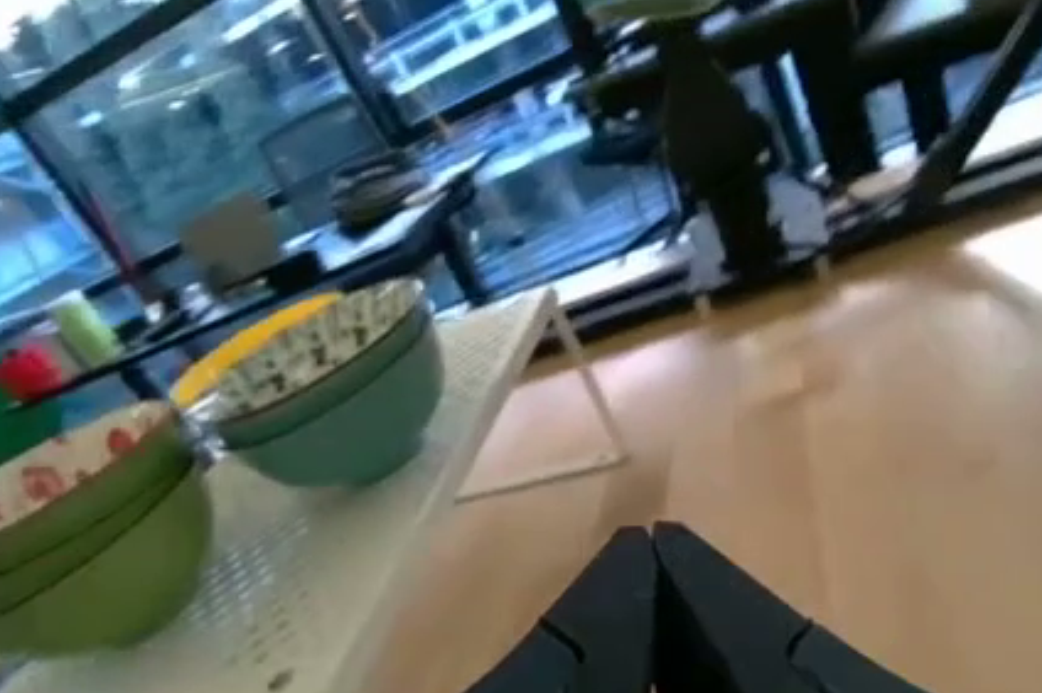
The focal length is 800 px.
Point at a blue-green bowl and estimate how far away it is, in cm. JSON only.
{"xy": [362, 441], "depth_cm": 35.3}
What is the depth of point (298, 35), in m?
3.130
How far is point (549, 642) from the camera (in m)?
0.071
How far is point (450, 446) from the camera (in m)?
0.390
